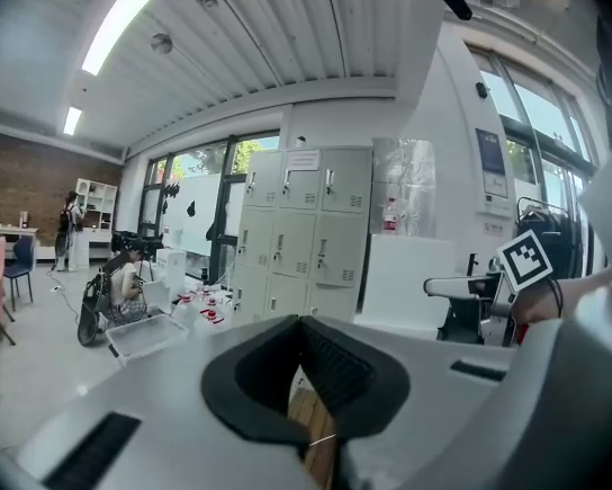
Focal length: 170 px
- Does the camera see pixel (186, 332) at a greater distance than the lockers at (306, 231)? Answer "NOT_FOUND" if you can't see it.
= yes
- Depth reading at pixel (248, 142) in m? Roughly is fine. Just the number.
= 2.1
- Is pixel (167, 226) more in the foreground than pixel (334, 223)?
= no
